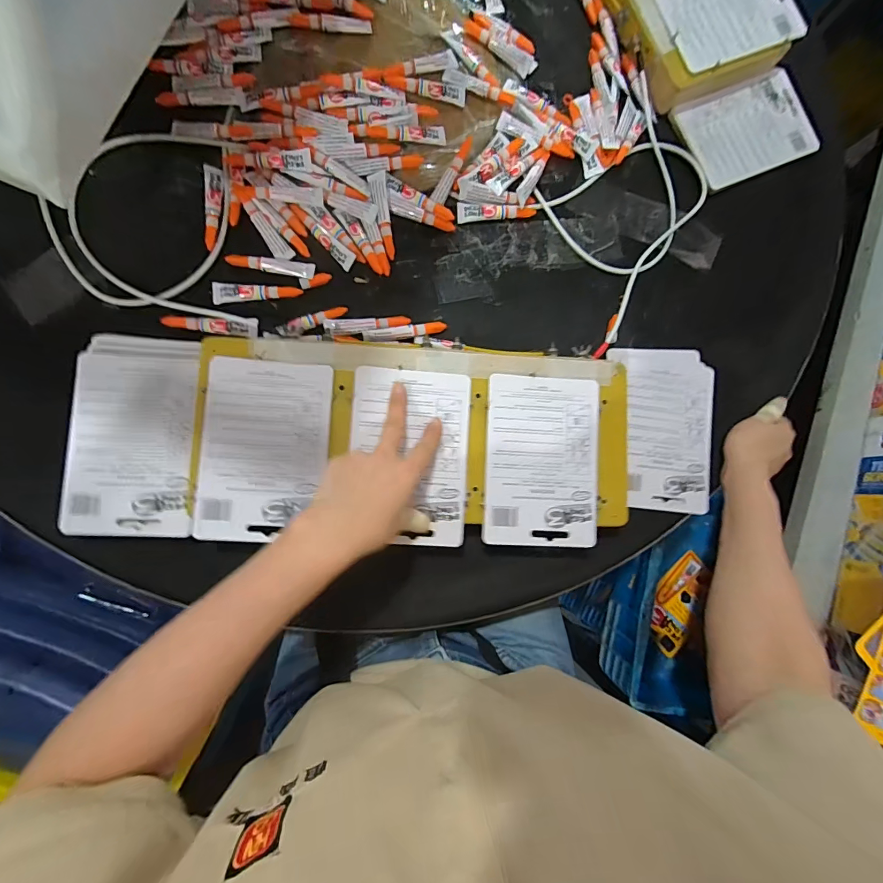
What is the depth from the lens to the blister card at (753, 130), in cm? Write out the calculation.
Edge pixels: (690, 152), (803, 105)
Actual size across the view ≈ 14.9 cm
Size in pixels = √((803 − 690)² + (152 − 105)²) = 122 px
Focal length ≈ 430 px
Depth = focal length × actual size / size in pixels = 430 × 14.9 / 122 = 52.5 cm
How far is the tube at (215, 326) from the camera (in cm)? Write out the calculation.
Edge pixels: (160, 322), (257, 329)
Actual size across the view ≈ 9.7 cm
Size in pixels = √((257 − 160)² + (329 − 322)²) = 97 px
Depth = focal length × actual size / size in pixels = 430 × 9.7 / 97 = 43.0 cm
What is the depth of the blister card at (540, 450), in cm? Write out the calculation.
Edge pixels: (545, 376), (539, 547)
Actual size across the view ≈ 16.7 cm
Size in pixels = √((545 − 539)² + (547 − 376)²) = 171 px
Depth = focal length × actual size / size in pixels = 430 × 16.7 / 171 = 42.0 cm
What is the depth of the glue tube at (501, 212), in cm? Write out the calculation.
Edge pixels: (456, 214), (536, 214)
Actual size across the view ≈ 8.9 cm
Size in pixels = 536 − 456 = 80 px
Depth = focal length × actual size / size in pixels = 430 × 8.9 / 80 = 47.8 cm
